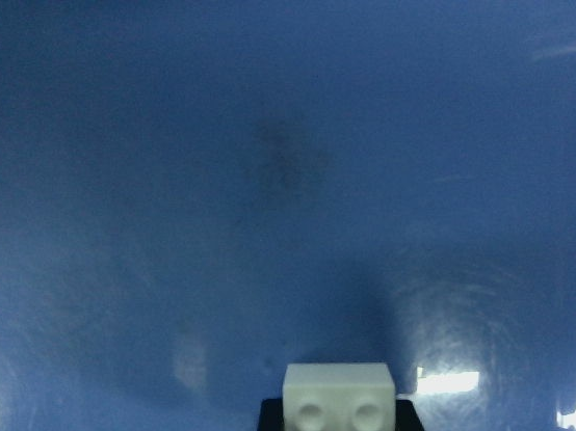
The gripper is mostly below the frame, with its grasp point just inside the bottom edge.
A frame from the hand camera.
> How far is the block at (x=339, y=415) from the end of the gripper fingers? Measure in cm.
2.5 cm
